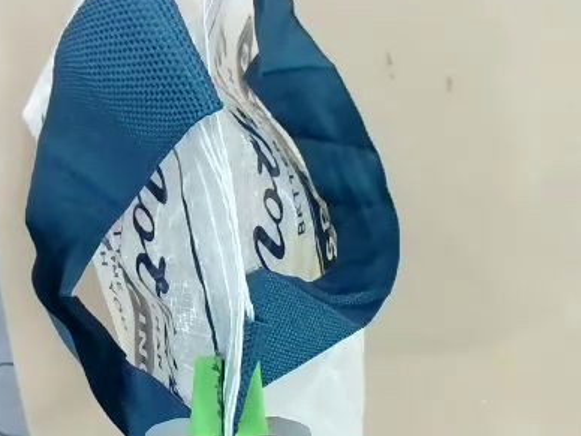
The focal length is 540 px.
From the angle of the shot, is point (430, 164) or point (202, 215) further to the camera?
point (430, 164)

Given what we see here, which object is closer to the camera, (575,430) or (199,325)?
(199,325)

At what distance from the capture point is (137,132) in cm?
13.9

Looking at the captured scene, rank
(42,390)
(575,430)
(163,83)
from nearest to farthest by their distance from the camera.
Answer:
(163,83) → (42,390) → (575,430)

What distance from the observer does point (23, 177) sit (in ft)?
1.15

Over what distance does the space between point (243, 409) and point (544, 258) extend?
16.82 inches

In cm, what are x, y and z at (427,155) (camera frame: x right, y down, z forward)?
(11.3, -5.3, 43.7)

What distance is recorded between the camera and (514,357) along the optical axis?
18.40 inches

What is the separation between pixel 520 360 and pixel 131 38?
464 millimetres

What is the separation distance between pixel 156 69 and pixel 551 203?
0.44 meters

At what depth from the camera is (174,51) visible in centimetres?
12.8

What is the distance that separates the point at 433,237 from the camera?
440 millimetres

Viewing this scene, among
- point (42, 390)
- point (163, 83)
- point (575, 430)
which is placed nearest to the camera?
point (163, 83)

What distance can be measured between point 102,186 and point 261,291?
5.6 centimetres

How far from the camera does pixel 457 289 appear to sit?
0.45 metres

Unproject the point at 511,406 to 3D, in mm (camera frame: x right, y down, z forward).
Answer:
(216, 177, 470)

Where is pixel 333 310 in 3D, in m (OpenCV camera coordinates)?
(0.014, 0.029, 0.167)

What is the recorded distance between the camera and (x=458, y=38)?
441 millimetres

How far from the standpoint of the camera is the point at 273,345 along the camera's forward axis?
0.517ft

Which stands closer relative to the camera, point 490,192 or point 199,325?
point 199,325

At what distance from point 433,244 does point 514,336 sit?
0.416 feet

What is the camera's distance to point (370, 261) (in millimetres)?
176

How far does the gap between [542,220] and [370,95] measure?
0.20m
